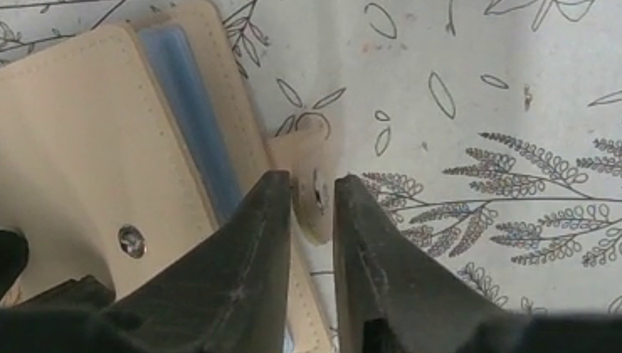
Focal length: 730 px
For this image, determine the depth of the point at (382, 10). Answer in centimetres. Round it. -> 18 cm
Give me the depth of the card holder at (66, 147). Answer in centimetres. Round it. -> 18 cm
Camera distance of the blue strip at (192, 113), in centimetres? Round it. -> 18 cm
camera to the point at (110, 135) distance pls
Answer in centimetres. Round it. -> 18 cm
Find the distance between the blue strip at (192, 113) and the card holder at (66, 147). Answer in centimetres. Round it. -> 3 cm
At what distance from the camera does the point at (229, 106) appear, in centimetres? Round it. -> 19 cm
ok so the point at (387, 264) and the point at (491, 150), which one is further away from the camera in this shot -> the point at (491, 150)
